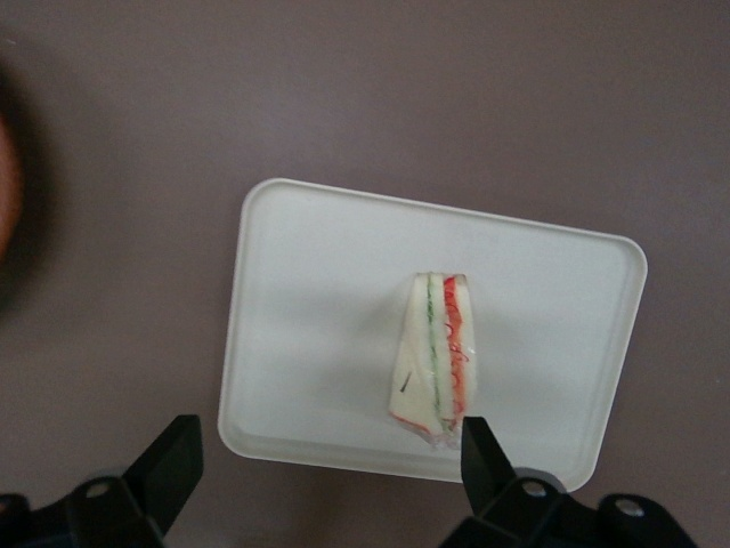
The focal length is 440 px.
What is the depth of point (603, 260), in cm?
41.7
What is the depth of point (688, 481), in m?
0.461
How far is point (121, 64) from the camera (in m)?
0.370
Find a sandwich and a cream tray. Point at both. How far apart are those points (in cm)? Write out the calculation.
Sandwich: at (434, 359), depth ~ 41.2 cm
Cream tray: at (309, 320), depth ~ 41.1 cm
Offset in the image plane ~ 12.1 cm
Depth offset = 41.2 - 41.1 = 0.1 cm
Total distance = sqrt(offset in the image plane**2 + depth offset**2) = sqrt(12.1**2 + 0.1**2) = 12.1 cm
